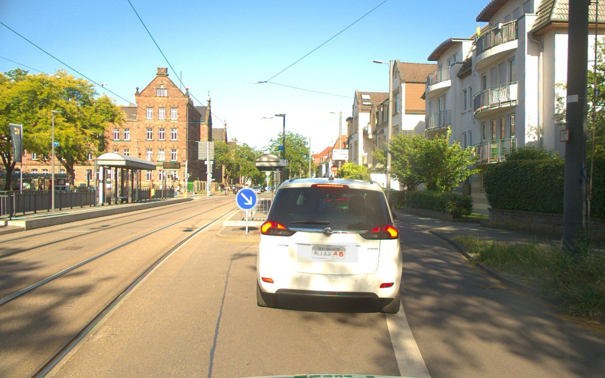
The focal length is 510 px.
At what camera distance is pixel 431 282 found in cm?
865

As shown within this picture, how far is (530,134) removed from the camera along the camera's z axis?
2493 cm

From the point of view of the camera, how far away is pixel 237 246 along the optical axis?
1294cm

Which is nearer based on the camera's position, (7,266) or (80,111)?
(7,266)

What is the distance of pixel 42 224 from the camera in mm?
18253

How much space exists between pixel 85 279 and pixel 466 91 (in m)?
30.6

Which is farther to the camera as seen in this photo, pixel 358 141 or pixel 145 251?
pixel 358 141

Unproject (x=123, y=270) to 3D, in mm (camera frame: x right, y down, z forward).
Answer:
(-3368, 1484, 9338)

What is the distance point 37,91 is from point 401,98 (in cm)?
3706

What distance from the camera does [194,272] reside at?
906 cm

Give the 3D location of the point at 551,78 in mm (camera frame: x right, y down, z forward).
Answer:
(11482, -4804, 23973)

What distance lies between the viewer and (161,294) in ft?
23.8

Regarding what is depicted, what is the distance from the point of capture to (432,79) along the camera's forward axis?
37443 mm

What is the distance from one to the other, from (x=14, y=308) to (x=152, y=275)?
2.62m

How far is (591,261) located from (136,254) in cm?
901

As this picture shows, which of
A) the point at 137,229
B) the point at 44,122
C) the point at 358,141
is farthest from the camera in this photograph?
the point at 358,141

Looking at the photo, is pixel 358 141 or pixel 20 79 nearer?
pixel 20 79

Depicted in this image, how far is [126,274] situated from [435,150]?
73.7 ft

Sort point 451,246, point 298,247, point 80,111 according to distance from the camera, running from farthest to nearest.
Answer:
point 80,111
point 451,246
point 298,247

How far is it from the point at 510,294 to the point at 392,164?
28.3 metres

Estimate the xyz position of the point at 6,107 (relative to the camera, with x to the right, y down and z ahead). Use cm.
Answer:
(-3012, -745, 5097)

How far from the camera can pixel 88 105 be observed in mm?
57216

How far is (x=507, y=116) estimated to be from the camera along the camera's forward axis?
88.5 feet
